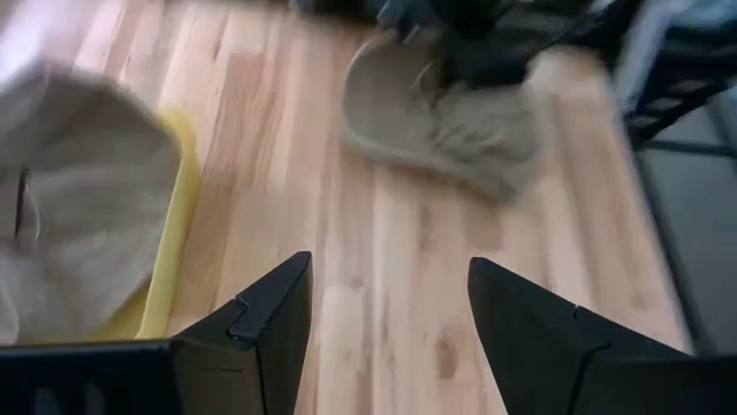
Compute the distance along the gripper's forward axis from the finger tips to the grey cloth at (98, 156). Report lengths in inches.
Approx. 7.9 inches.
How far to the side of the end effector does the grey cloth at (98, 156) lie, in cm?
Left 23.3 centimetres.
